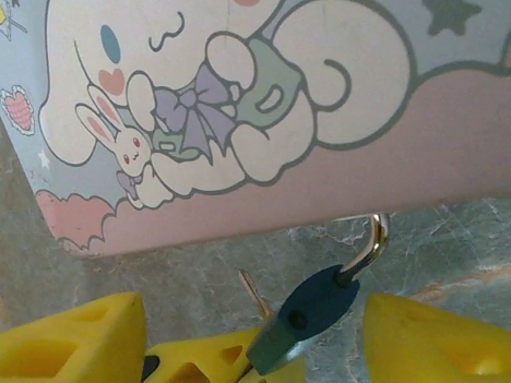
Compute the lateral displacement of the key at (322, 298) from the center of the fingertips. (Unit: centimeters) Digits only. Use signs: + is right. 1.5
